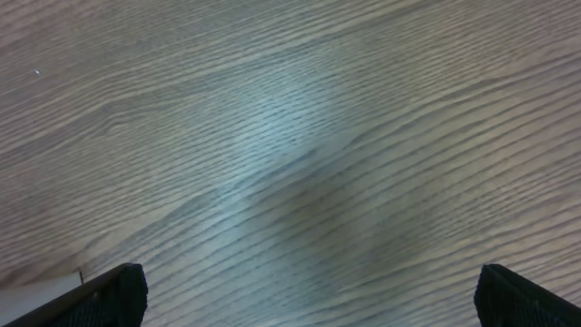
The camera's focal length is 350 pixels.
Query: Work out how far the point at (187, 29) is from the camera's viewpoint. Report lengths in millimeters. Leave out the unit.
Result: 297
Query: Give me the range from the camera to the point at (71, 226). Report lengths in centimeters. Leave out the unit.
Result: 30
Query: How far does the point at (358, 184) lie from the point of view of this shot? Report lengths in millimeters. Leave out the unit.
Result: 294
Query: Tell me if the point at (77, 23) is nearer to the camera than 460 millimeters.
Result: Yes
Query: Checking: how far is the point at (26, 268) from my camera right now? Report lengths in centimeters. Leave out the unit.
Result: 30
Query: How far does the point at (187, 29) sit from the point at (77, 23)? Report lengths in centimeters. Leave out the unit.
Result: 9
